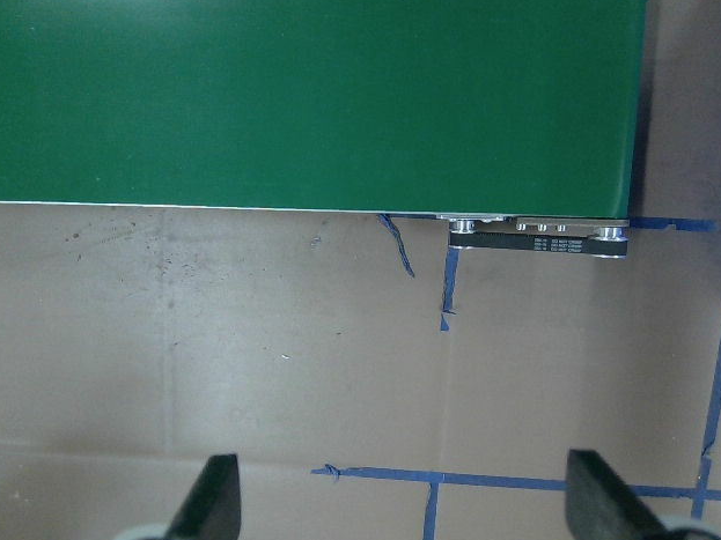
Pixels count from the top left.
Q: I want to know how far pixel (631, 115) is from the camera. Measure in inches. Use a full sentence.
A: The distance between the lens and pixel (631, 115) is 15 inches.
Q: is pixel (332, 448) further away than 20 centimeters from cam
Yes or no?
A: yes
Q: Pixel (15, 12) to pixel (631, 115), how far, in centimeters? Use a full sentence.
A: The distance from pixel (15, 12) to pixel (631, 115) is 44 centimeters.
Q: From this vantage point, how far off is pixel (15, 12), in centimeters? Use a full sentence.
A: Pixel (15, 12) lies at roughly 38 centimeters from the camera.
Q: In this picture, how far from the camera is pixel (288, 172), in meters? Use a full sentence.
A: The z-distance from the camera to pixel (288, 172) is 0.39 meters.
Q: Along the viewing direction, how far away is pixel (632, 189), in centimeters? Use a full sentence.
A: The estimated depth of pixel (632, 189) from the camera is 44 centimeters.
